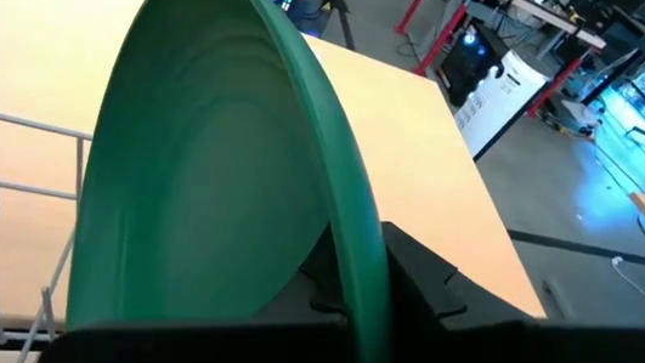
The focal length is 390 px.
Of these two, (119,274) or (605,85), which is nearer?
(119,274)

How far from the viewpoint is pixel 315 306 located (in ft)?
0.204

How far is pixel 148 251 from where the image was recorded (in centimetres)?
22.8

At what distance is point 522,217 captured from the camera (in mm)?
2198

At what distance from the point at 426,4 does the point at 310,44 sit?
3.204 meters

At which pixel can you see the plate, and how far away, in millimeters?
[218,160], 186 millimeters

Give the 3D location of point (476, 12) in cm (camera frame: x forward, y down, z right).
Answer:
(282.4, -124.0, 113.4)

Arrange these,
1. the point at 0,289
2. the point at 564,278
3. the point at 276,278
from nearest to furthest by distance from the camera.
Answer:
1. the point at 276,278
2. the point at 0,289
3. the point at 564,278

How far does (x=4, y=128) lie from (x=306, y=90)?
524mm

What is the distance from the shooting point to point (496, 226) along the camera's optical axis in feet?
2.464

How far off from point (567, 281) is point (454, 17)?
1.867m

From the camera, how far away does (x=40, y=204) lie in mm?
412

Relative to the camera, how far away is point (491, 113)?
119.7 centimetres

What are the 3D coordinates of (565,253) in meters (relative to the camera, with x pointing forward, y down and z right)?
(2.149, 0.400, 1.354)

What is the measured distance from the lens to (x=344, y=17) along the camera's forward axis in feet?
10.110

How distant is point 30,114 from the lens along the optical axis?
483 millimetres

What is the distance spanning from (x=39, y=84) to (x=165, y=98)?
1.421 ft

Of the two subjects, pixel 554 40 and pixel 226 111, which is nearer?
pixel 226 111
